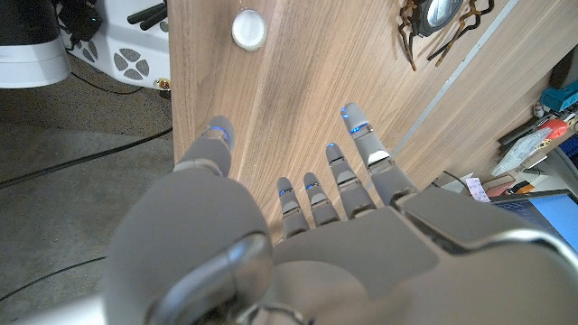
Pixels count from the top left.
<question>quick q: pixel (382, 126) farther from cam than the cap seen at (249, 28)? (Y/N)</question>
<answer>Y</answer>
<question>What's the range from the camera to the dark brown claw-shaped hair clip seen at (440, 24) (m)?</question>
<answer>0.281 m</answer>
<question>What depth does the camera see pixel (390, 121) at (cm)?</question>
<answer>41.1 cm</answer>
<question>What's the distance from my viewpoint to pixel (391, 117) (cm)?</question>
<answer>40.4 cm</answer>
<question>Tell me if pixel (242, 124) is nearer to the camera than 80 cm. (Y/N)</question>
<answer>Y</answer>
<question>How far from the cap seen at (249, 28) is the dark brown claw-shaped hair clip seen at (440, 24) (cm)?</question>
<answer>26.5 cm</answer>
